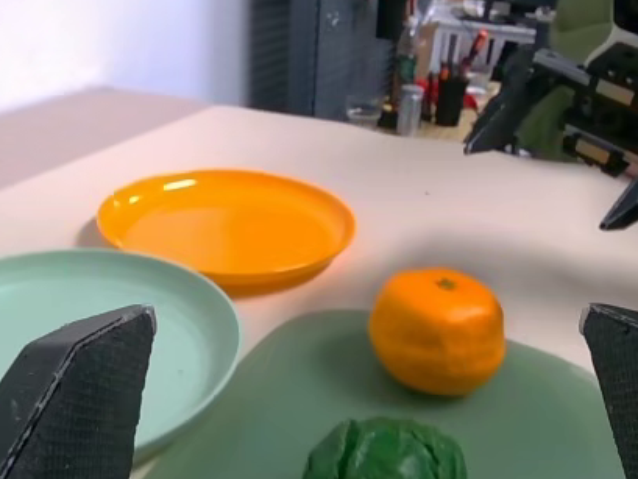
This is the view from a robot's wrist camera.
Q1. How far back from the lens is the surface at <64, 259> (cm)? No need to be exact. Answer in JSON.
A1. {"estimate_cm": 40}

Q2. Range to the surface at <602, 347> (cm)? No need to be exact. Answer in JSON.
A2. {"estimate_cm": 9}

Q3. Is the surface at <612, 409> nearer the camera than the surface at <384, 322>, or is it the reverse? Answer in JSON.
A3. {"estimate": "surface at <612, 409>"}

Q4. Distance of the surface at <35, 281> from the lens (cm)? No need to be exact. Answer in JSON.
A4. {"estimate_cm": 38}

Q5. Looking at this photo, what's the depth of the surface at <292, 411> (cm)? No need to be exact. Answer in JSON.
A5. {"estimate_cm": 30}

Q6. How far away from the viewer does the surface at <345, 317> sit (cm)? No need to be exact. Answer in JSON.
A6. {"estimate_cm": 38}

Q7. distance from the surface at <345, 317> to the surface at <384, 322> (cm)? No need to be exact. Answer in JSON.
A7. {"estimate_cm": 8}

